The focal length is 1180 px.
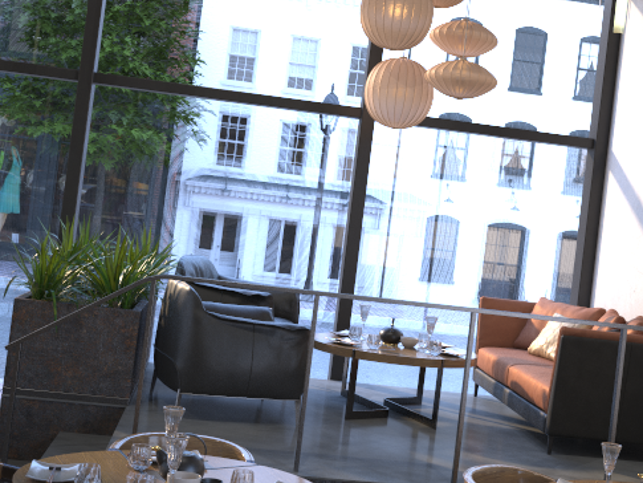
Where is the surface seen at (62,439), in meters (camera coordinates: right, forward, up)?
(-1.41, 6.62, -1.08)

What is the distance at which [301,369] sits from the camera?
22.0ft

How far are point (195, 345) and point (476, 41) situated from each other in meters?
2.79

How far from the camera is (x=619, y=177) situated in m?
8.54

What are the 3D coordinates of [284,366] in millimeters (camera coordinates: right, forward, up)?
(-203, 6636, -697)

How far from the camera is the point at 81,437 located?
265 inches

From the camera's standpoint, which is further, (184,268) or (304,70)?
(304,70)

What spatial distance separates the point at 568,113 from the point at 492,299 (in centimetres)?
1837

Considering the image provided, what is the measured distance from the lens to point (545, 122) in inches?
1033

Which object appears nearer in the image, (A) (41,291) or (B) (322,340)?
(A) (41,291)

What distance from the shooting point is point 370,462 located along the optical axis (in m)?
6.00

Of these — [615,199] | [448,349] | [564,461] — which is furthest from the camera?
[615,199]

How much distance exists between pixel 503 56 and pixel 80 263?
19882mm

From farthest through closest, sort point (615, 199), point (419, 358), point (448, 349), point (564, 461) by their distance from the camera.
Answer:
point (615, 199) → point (448, 349) → point (419, 358) → point (564, 461)

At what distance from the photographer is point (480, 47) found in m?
7.73

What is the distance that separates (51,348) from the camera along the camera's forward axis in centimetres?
680

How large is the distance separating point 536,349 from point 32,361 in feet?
11.1

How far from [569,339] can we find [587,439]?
108 centimetres

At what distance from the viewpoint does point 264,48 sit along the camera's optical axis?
25704 millimetres

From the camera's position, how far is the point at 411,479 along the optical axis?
5706mm

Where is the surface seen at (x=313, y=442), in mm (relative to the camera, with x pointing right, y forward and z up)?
(-38, 6359, -1071)

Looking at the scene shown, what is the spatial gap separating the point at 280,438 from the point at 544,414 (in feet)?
5.16

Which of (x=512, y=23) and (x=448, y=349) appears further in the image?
(x=512, y=23)
